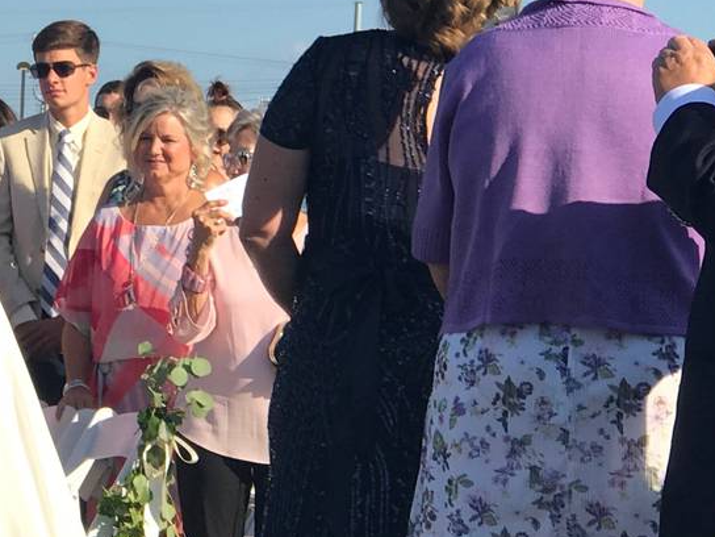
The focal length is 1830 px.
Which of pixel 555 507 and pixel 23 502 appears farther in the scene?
pixel 23 502

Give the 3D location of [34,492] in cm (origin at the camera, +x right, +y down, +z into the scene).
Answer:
(-94, 65, 531)

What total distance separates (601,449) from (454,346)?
40 centimetres

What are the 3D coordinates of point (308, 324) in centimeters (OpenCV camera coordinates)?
(-12, 14, 455)

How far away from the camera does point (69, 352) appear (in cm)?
668

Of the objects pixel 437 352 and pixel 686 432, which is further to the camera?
pixel 437 352

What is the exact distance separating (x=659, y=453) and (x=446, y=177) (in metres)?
0.76

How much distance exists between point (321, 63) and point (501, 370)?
1.02 metres

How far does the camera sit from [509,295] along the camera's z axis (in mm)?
3861

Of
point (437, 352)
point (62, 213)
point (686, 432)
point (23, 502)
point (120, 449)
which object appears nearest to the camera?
point (686, 432)

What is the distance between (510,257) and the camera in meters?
3.86

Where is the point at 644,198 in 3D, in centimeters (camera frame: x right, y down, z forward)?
(60, -15, 387)

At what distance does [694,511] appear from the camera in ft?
11.3

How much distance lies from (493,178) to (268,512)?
1218mm

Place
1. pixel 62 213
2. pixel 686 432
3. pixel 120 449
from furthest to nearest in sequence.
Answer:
pixel 62 213
pixel 120 449
pixel 686 432

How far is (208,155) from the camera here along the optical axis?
678 cm

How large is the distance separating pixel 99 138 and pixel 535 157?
4.59 metres

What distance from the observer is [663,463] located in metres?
3.85

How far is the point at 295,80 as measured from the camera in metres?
4.49

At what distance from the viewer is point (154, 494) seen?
19.9 ft

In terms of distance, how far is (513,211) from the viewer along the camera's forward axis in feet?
12.7

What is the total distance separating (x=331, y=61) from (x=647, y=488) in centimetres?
133

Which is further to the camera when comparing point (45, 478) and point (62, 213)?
point (62, 213)
